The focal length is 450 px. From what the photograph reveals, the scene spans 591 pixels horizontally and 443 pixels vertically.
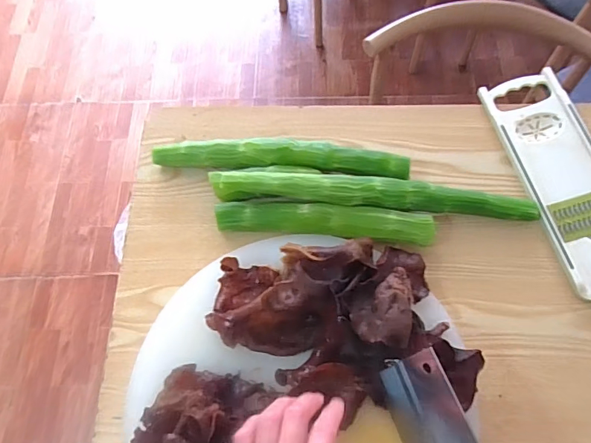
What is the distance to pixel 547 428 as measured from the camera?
468 mm

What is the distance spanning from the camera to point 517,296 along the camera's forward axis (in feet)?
1.709

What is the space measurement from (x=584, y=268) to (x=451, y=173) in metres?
0.200

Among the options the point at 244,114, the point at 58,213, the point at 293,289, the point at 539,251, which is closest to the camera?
the point at 293,289

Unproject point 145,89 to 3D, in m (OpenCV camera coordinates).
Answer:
(-0.513, -0.456, 1.595)

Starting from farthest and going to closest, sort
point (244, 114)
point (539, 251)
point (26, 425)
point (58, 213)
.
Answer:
point (58, 213) > point (26, 425) > point (244, 114) > point (539, 251)

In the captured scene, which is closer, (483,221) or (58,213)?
(483,221)

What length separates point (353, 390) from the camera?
456 millimetres

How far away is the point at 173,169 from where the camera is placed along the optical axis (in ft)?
2.012

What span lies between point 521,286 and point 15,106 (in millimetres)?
1682

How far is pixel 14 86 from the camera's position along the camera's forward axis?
1626 mm

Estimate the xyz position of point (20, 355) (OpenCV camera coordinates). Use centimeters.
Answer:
(-75.9, 37.2, 130.5)

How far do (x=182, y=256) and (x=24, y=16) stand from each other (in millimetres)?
1671

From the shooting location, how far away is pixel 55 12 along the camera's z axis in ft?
5.739

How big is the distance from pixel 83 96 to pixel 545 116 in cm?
148.8

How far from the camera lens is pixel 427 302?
50.0cm

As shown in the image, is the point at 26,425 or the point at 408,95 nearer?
the point at 26,425

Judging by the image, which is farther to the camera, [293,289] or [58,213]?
[58,213]

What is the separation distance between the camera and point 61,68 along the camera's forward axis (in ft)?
5.417

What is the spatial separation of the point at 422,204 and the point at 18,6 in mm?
1892

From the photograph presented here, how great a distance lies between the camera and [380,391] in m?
0.463

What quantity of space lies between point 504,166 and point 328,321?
323 mm

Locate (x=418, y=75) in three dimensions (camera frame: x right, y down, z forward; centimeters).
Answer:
(42.8, -50.8, 153.5)
